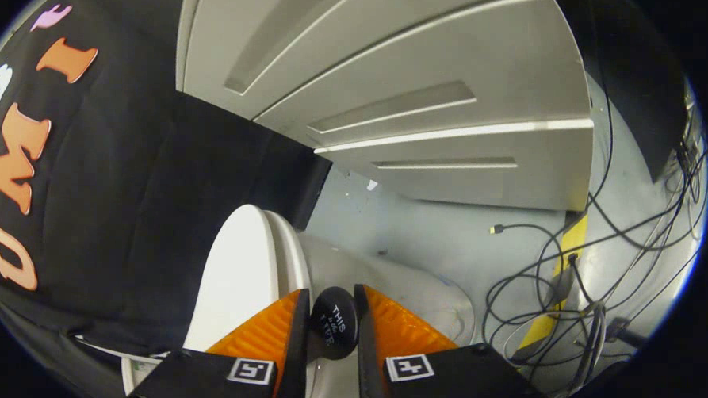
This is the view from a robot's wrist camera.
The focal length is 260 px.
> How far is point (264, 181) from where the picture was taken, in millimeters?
1060 millimeters from the camera.
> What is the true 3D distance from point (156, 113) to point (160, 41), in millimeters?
Close to 322 millimeters.
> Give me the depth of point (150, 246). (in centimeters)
It's 80.9 centimeters away.
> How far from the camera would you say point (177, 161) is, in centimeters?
Somewhere near 79.1 centimeters.
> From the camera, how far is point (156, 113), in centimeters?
Its depth is about 67.0 centimeters.
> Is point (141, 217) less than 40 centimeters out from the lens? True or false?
false
